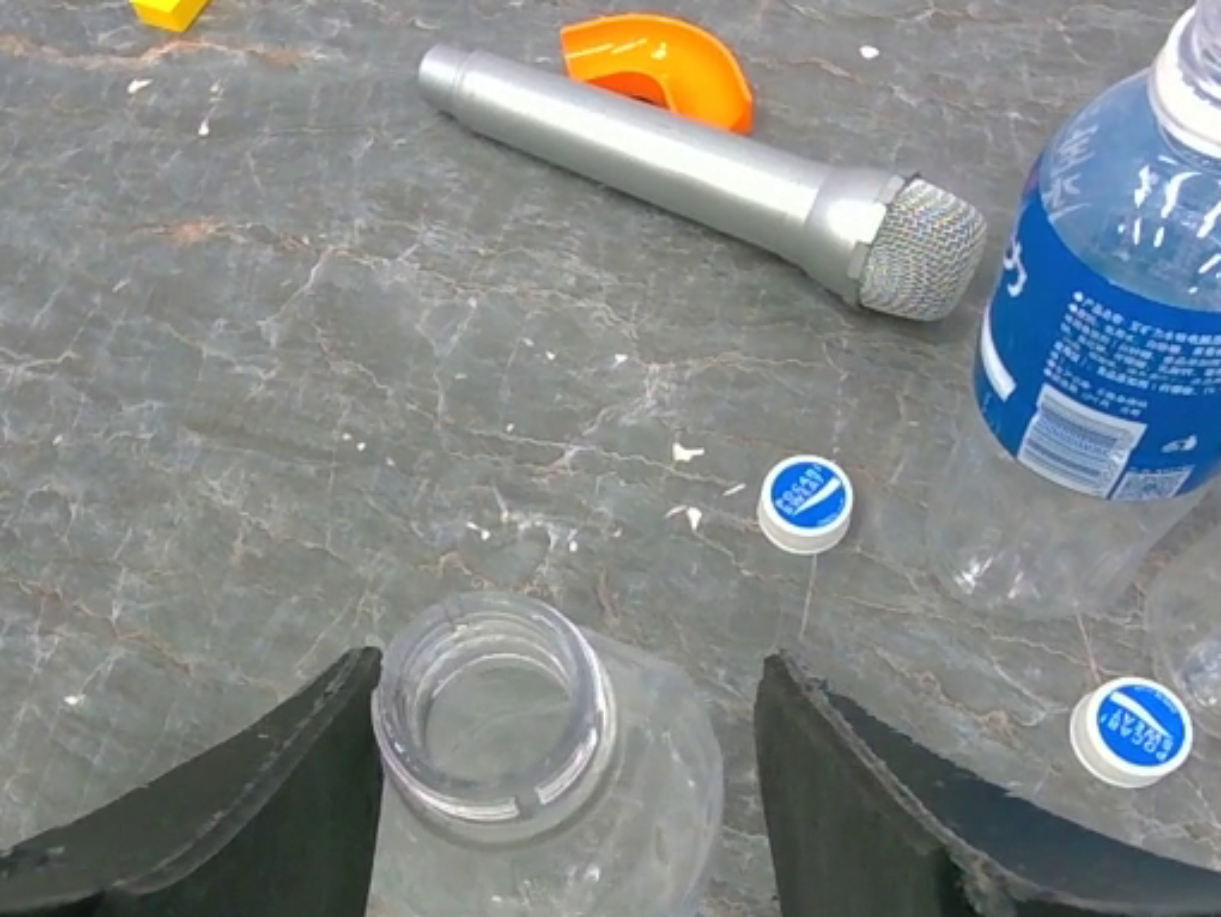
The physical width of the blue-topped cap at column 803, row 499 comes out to 3 centimeters.
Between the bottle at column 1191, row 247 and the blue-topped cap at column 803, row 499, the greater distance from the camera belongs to the blue-topped cap.
